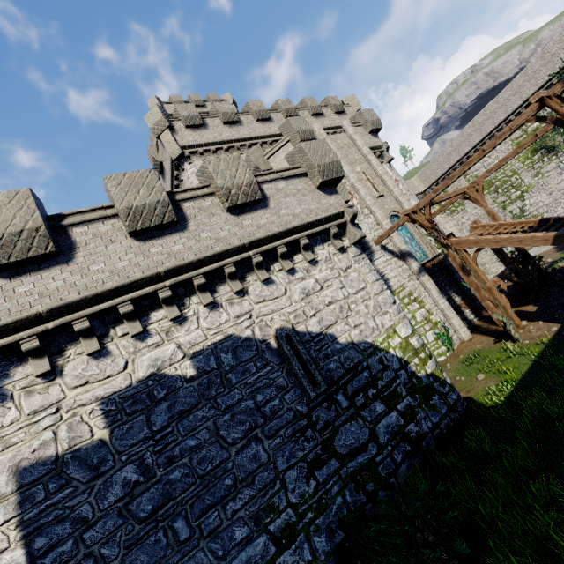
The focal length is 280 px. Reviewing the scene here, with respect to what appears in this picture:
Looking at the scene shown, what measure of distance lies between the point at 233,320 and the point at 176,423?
298cm

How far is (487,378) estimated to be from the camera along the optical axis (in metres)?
11.1

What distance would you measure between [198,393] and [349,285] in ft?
20.5

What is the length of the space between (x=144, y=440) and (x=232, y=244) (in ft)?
18.5

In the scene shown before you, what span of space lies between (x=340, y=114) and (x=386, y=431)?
28.8 meters

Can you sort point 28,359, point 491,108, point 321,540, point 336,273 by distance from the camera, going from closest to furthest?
point 28,359 < point 321,540 < point 336,273 < point 491,108

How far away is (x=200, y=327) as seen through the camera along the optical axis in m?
8.02

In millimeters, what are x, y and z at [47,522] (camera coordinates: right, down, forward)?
(-4597, 4700, 5520)

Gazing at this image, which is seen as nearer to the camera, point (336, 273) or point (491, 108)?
point (336, 273)

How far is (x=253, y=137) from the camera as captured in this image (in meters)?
22.3

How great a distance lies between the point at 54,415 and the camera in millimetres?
6199

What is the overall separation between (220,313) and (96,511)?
5006mm

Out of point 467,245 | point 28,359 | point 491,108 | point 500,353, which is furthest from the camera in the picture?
point 491,108

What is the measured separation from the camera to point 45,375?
643 cm

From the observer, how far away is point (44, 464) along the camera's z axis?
5.83 m

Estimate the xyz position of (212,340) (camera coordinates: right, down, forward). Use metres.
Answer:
(-1.96, 1.66, 7.98)

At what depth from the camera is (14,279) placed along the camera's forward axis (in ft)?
21.5

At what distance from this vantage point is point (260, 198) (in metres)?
9.71

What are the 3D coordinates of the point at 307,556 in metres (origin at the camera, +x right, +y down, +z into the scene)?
(0.60, 6.51, 6.68)

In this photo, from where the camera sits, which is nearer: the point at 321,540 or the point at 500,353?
the point at 321,540

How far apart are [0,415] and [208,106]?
135 ft

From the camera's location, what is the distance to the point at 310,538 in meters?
6.86

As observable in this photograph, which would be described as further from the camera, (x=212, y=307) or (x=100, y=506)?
(x=212, y=307)
